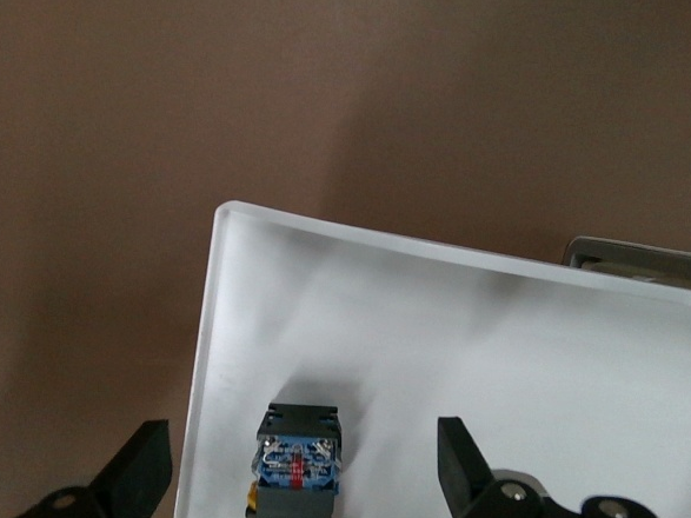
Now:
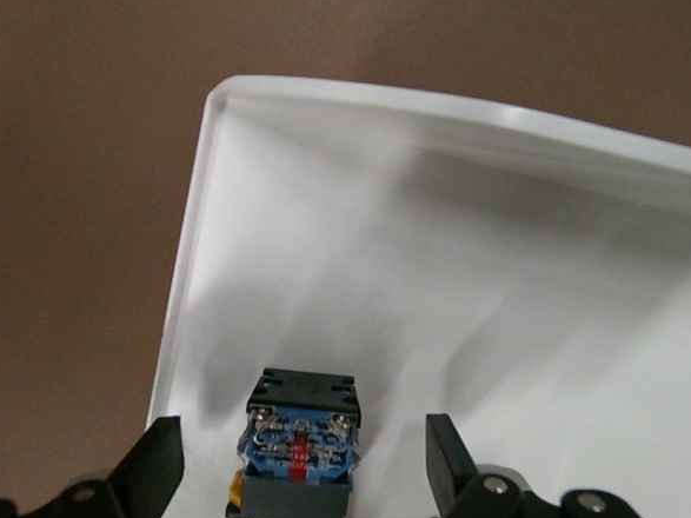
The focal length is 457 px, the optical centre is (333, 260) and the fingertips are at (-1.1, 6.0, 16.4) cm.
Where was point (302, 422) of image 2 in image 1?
[297, 446]
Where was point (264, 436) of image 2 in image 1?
[270, 457]
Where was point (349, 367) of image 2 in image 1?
[333, 401]
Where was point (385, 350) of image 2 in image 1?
[360, 388]
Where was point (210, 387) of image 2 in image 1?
[229, 422]
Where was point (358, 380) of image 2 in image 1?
[340, 410]
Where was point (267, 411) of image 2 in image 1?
[272, 439]
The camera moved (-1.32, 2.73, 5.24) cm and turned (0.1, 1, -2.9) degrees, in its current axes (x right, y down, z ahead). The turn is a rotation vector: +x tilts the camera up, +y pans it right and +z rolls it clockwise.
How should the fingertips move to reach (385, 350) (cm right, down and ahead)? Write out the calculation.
In image 1: (360, 388)
Lens distortion: small
Without the rotation = (360, 388) rotated by (-0.1, -1, 2.9) degrees = (345, 390)
Shift in x = 345 - 385 = -40 px
Pixels from centre = 345 - 333 = 12 px
Depth = (focal length · move right - pixels from centre · move ahead) / shift = (457 · (-1.32) - 12 · 5.24) / (-40) = (-603.24 - 62.88) / (-40) = -666.12 / (-40) = 16.7 cm
Right of the camera = (x - centre x) · depth / focal length = (385 - 333) · 16.7 / 457 = 1.9 cm
Down from the camera = (y - centre y) · depth / focal length = (350 - 260) · 16.7 / 457 = 3.3 cm
Offset = (right, down, depth) - fingertips = (1.9, 3.3, 16.7) - (-1.1, 6.0, 16.4) = (3.0, -2.7, 0.3) cm
Would closing now pinch that exact spot? no
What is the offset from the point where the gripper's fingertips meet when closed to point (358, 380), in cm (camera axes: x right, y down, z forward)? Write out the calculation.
In image 1: (340, 410)
Lens distortion: small
Without the rotation = (340, 410) rotated by (-0.1, -1, 2.9) degrees = (324, 411)
Shift in x = 324 - 358 = -34 px
Pixels from centre = 324 - 333 = -9 px
Depth = (focal length · move right - pixels from centre · move ahead) / shift = (457 · (-1.32) - (-9) · 5.24) / (-34) = (-603.24 - (-47.16)) / (-34) = -556.08 / (-34) = 16.4 cm
Right of the camera = (x - centre x) · depth / focal length = (358 - 333) · 16.4 / 457 = 0.9 cm
Down from the camera = (y - centre y) · depth / focal length = (380 - 260) · 16.4 / 457 = 4.3 cm
Offset = (right, down, depth) - fingertips = (0.9, 4.3, 16.4) - (-1.1, 6.0, 16.4) = (2.0, -1.7, 0.0) cm
Would closing now pinch that exact spot? maybe
